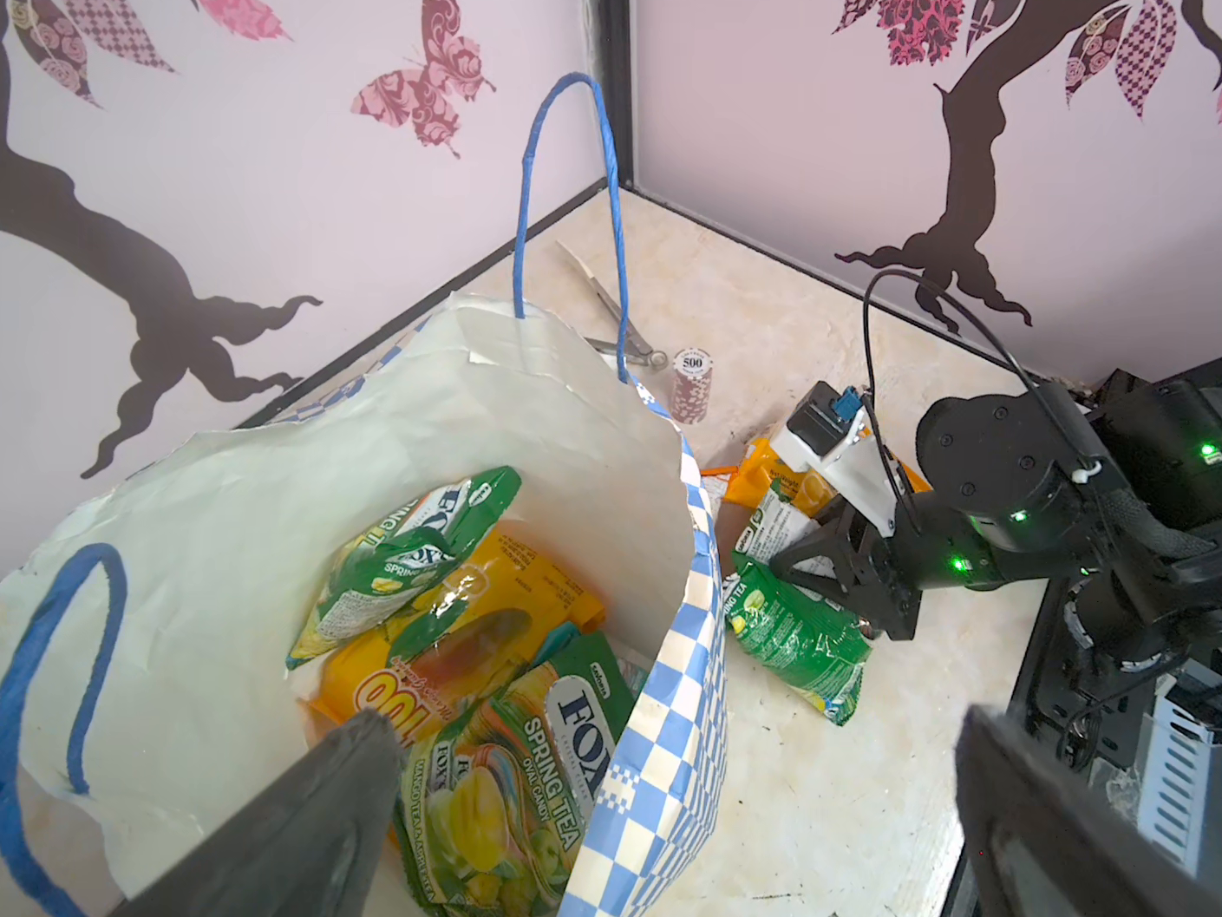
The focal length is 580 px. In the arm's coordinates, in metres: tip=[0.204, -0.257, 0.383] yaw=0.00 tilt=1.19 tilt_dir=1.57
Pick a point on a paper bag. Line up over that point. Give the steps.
Paper bag: pixel (258, 548)
Going straight down, the gripper lands at: (665, 858)
Offset right in the picture ≈ -0.235 m
Offset up in the picture ≈ 0.142 m
Picture right, in the arm's axes = (cos(yaw), sin(yaw)) = (cos(0.00), sin(0.00)) = (1.000, 0.000)
Picture up, in the arm's axes = (-sin(yaw), cos(yaw)) = (0.000, 1.000)
Move = offset right × picture right + offset up × picture up = -0.235 × (1.000, 0.000) + 0.142 × (0.000, 1.000) = (-0.235, 0.142) m
New position = tip + move = (0.204, -0.257) + (-0.235, 0.142) = (-0.031, -0.115) m
Distance to move = √((-0.235)² + 0.142²) = 0.275 m
Lined up already (within 0.02 m)? 0.275 ≥ 0.02, so no
